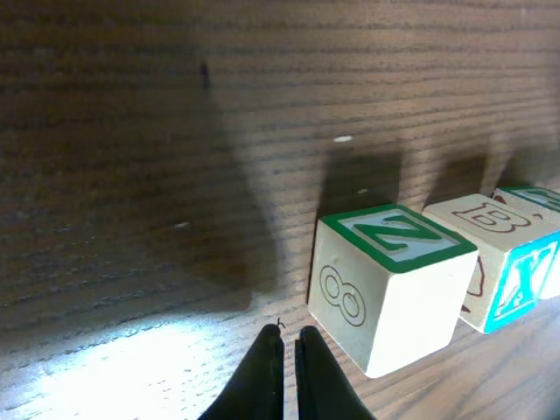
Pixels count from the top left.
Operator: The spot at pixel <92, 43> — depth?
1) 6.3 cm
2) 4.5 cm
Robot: 1
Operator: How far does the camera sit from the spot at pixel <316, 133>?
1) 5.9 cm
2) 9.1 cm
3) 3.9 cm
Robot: 2
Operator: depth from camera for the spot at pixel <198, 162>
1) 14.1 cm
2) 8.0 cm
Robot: 2
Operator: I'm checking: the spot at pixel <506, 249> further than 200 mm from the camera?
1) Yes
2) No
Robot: 2
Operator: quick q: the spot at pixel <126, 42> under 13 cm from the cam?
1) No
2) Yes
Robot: 2
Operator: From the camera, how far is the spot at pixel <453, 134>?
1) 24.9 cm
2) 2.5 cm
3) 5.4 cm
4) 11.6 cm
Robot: 4
